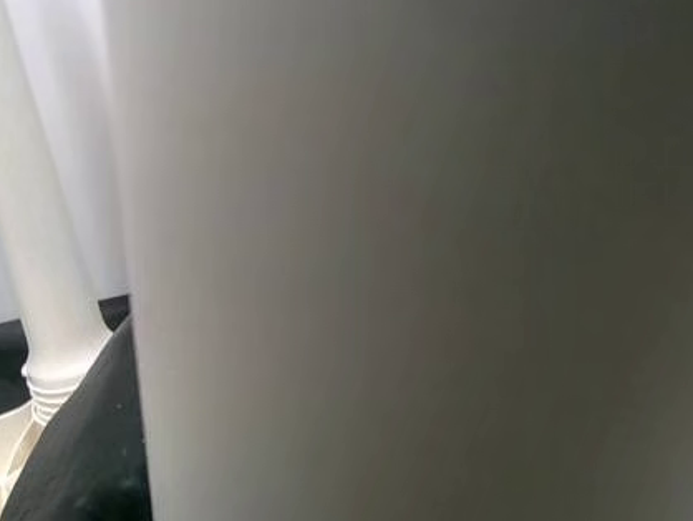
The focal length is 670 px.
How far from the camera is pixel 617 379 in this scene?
0.06 metres

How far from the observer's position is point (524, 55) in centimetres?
4.8

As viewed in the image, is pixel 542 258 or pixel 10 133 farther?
pixel 10 133

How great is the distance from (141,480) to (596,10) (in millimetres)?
56

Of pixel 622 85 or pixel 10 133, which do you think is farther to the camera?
pixel 10 133

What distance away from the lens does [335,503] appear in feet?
0.21

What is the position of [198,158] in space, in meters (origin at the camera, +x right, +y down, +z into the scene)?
(-0.013, -0.009, 0.058)

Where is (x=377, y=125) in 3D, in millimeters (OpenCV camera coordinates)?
(2, -10, 51)

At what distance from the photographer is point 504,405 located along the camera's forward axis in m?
0.06

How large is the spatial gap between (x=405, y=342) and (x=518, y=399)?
11 mm

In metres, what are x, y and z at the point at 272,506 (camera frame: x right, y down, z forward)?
(-0.007, 0.023, 0.065)

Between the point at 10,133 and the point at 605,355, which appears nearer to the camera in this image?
the point at 605,355

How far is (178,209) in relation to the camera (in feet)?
0.20

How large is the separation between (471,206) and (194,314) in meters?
0.03

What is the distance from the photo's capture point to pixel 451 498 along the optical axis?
6.2 cm

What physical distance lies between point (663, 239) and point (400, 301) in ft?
0.07

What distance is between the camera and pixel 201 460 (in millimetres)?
66

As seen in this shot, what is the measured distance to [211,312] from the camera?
0.06 metres

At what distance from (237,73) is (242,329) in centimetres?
2.2

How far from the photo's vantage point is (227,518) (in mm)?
67
